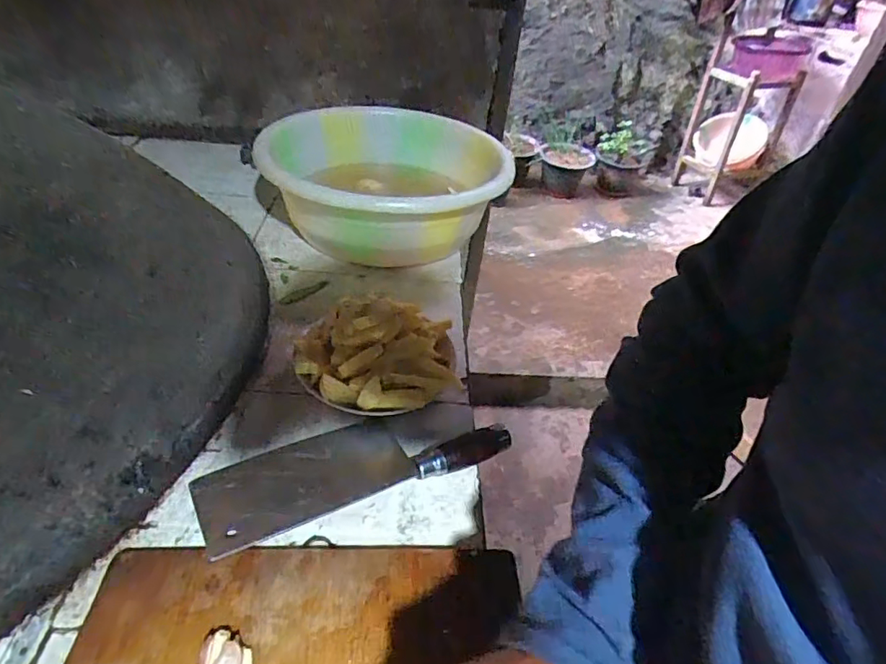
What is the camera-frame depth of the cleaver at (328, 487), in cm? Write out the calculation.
Opposite edges: (202, 538), (503, 426)
Physical span across the line of sight ≈ 31.2 cm
Apparent span = √((503 - 202)² + (538 - 426)²) = 321 px
Focal length ≈ 540 px
Depth = focal length × physical span / apparent span = 540 × 31.2 / 321 = 52.5 cm
